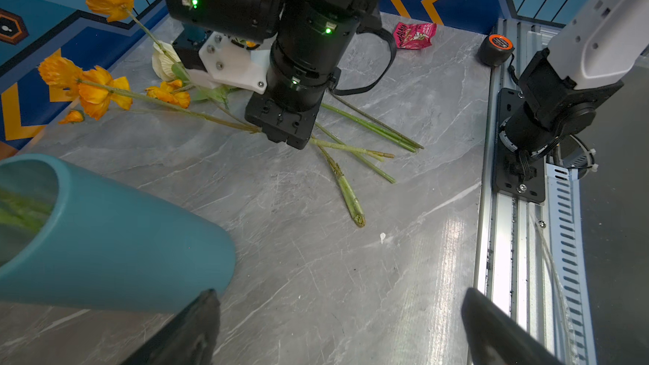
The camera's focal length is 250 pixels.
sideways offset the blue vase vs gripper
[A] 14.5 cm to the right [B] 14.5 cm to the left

[B]

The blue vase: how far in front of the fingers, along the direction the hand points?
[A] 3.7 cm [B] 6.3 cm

[B]

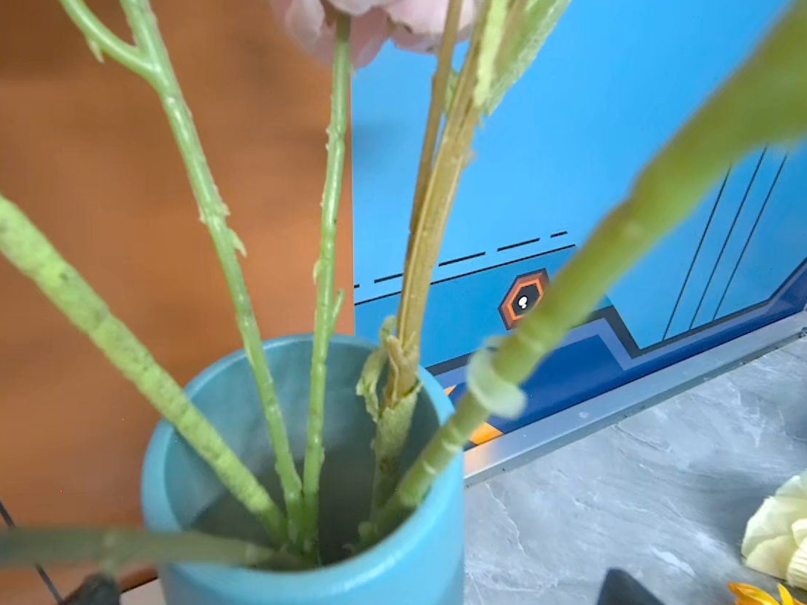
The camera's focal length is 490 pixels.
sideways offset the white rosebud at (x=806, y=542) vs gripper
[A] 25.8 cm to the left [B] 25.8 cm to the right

[B]

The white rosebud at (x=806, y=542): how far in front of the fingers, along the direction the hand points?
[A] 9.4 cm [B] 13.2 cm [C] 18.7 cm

[B]

